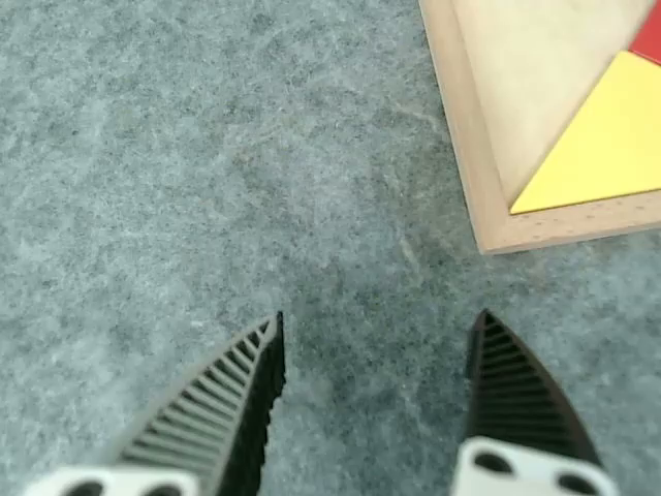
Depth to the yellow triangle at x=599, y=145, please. It's roughly 12.9 centimeters from the lens.
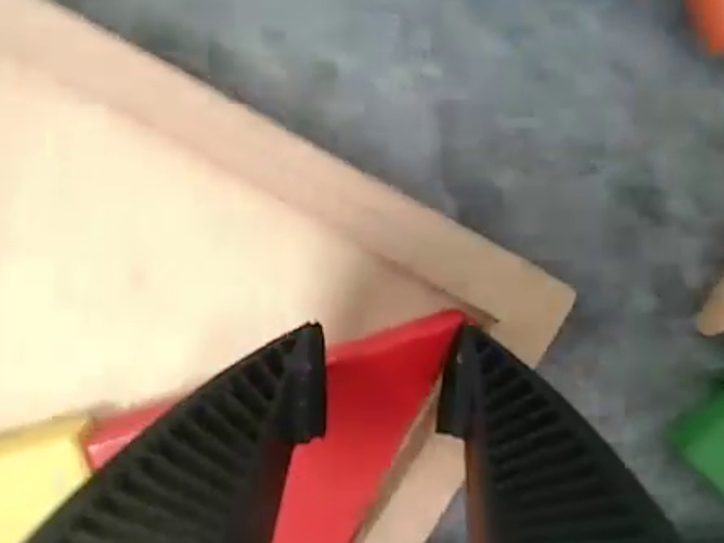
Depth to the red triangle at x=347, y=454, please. It's roughly 14.2 centimeters from the lens.
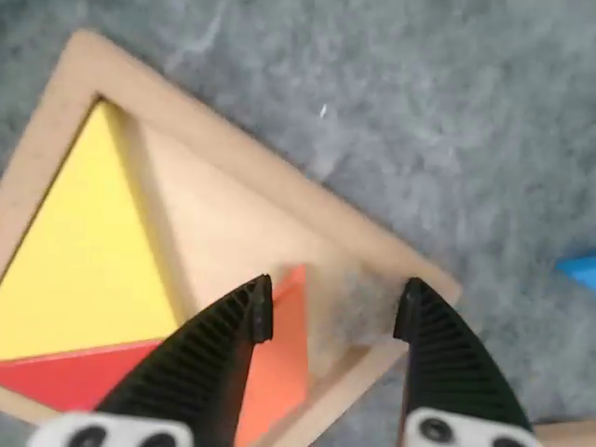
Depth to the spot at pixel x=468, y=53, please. It's roughly 12.4 centimeters from the lens.
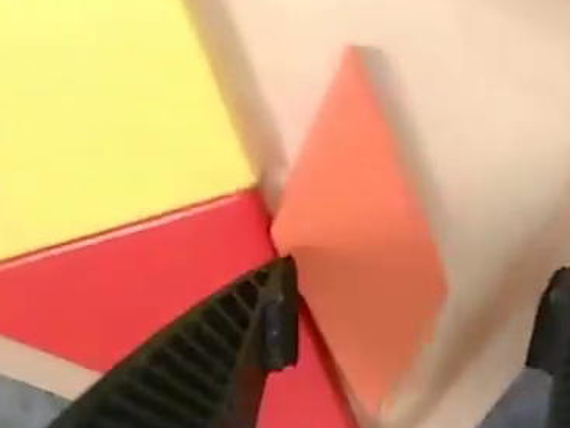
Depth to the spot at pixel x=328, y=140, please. It's roughly 13.1 centimeters from the lens.
